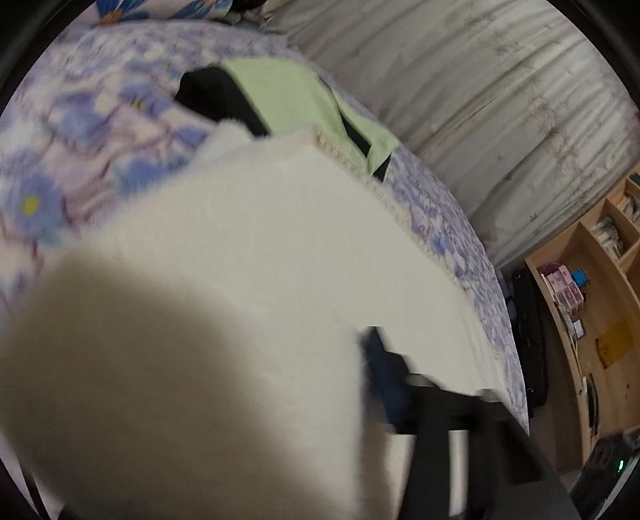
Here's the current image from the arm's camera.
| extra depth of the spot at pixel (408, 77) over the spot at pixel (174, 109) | 70 centimeters |
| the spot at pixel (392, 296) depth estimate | 17 centimeters |
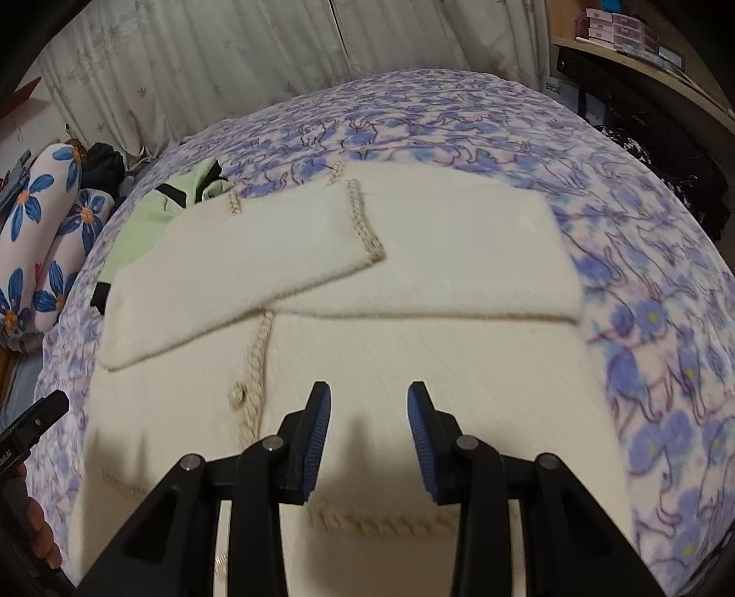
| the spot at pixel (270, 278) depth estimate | 25 centimeters |
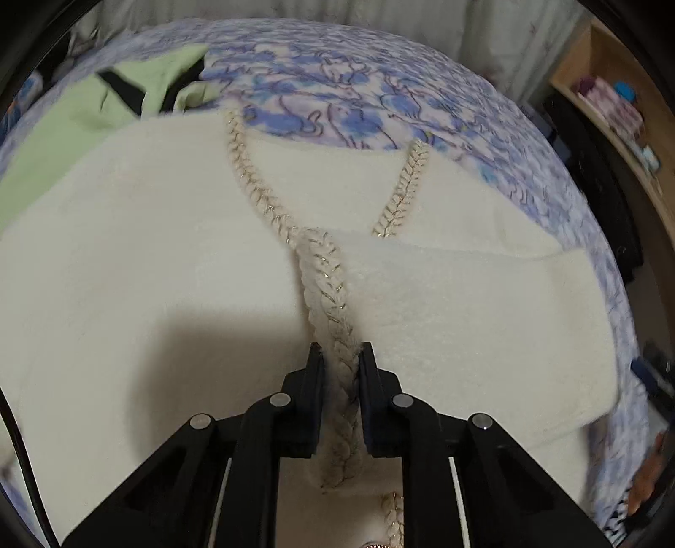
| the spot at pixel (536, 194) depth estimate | 31 centimeters |
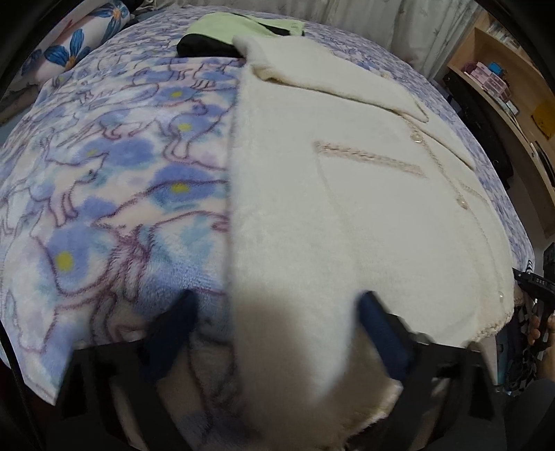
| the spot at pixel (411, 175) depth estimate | 20 centimeters |
